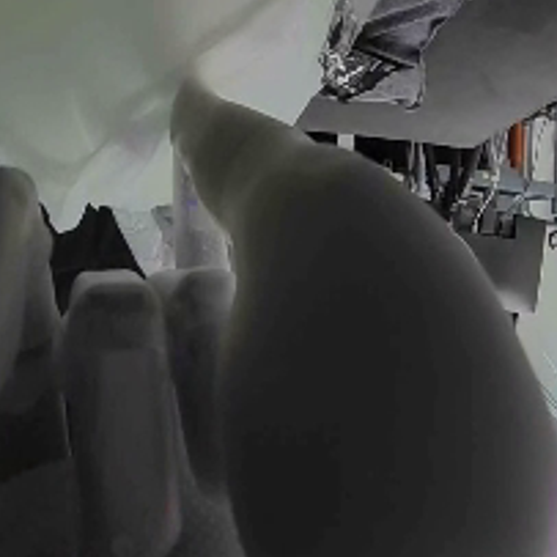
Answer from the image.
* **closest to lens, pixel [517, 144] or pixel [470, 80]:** pixel [470, 80]
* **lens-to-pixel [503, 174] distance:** 1.34 metres
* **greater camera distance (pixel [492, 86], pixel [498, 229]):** pixel [498, 229]
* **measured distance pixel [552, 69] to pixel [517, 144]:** 1.43 metres
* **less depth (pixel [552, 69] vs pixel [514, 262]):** pixel [552, 69]
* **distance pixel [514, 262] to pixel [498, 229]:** 0.13 metres
